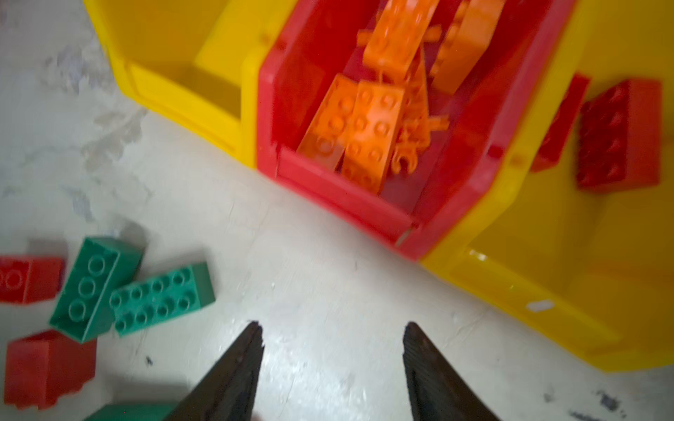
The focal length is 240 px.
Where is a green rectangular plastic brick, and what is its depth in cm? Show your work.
Pixel: (151, 301)
Endpoints: (154, 277), (168, 319)
Apparent size = √((168 − 154)² + (319 − 277)²) = 44 px
Real size ≈ 3.0 cm
Depth = focal length × real size / apparent size = 240 × 3.0 / 44 = 16.4 cm
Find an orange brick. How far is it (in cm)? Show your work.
Pixel: (467, 41)
Endpoints: (446, 34), (485, 50)
Apparent size = √((485 − 446)² + (50 − 34)²) = 42 px
Real size ≈ 2.5 cm
Depth = focal length × real size / apparent size = 240 × 2.5 / 42 = 14.3 cm
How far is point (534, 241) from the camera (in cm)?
17.1
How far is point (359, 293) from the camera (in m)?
0.179
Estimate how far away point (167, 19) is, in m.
0.173
